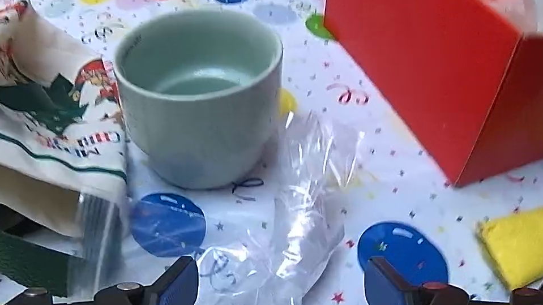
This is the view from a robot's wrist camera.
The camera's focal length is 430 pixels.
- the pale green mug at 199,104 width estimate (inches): 3
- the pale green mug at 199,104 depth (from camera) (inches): 7
